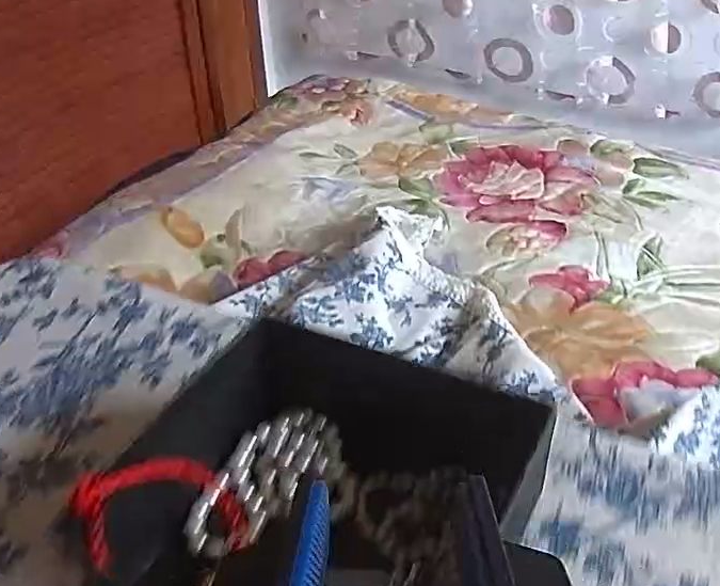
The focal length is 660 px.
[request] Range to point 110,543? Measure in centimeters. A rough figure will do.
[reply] 21 centimeters
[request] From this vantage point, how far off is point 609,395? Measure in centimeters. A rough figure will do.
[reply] 65 centimeters
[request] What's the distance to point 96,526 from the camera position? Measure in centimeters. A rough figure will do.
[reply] 20 centimeters
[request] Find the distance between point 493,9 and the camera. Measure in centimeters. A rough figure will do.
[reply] 187 centimeters
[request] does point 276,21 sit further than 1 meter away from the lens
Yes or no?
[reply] yes
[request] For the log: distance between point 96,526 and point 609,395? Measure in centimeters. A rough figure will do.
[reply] 57 centimeters
